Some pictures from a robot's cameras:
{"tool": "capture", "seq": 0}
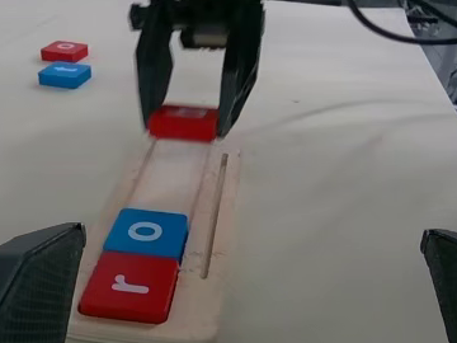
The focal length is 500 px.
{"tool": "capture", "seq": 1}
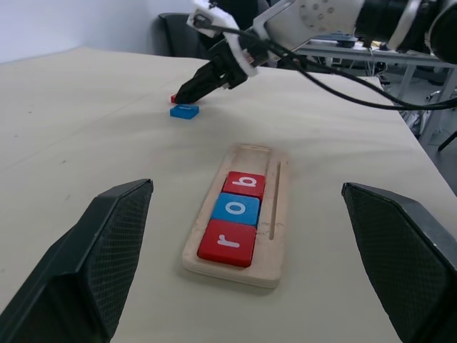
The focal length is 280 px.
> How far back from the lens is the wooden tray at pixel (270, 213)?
approx. 9.0 in
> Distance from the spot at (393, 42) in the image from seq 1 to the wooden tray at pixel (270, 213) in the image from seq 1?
approx. 9.2 in
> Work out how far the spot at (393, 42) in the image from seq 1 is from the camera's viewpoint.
approx. 11.7 in
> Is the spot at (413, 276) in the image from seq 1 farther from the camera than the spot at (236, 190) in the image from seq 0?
no
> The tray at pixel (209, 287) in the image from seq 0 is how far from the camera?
approx. 8.3 in
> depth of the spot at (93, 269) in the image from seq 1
approx. 2.4 in
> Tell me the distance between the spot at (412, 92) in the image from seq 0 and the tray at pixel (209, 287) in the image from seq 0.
approx. 13.3 in
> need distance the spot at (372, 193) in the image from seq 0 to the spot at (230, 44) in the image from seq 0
approx. 5.0 in
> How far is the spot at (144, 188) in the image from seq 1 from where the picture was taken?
approx. 3.7 in
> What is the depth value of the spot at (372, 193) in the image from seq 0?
approx. 12.1 in
